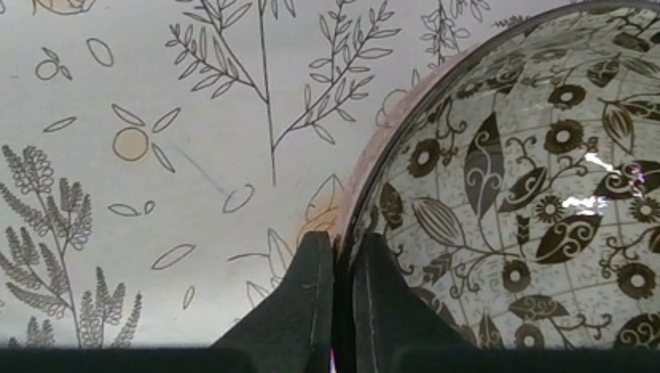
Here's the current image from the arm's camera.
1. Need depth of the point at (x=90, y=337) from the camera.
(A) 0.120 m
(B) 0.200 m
B
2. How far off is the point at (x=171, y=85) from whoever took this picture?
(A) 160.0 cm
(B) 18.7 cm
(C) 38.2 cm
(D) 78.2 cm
B
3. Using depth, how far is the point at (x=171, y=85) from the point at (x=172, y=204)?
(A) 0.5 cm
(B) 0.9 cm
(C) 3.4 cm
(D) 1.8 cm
C
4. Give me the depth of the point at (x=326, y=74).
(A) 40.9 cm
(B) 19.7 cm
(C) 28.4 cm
B
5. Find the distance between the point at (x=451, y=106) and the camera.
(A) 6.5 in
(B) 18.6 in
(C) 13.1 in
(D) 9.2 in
A
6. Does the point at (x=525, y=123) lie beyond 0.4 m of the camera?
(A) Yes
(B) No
B
